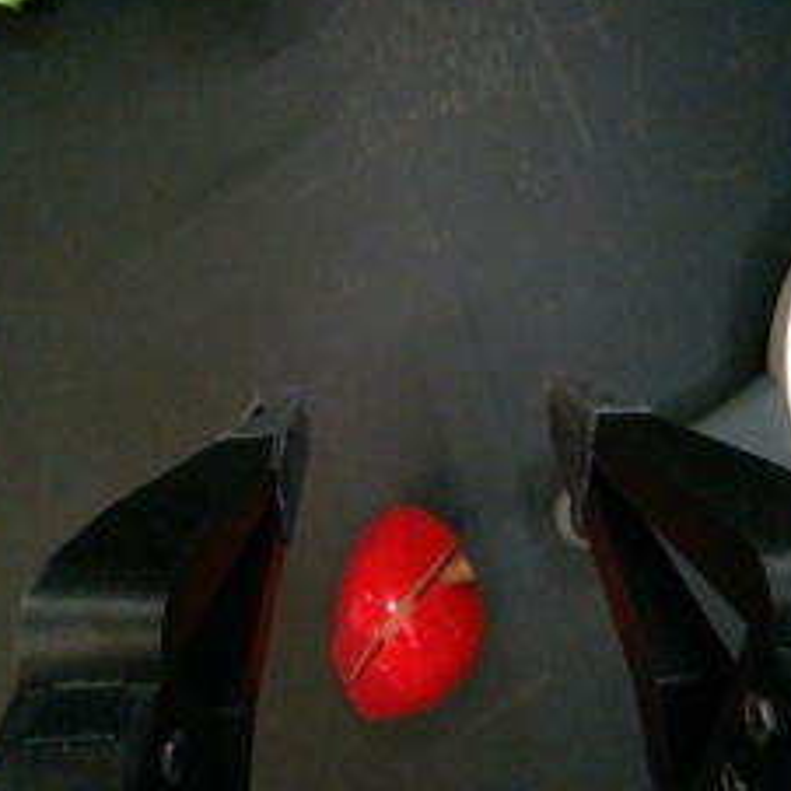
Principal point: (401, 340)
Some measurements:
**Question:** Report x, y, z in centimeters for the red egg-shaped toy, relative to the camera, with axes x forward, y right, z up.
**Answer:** (17.9, 0.3, -6.6)

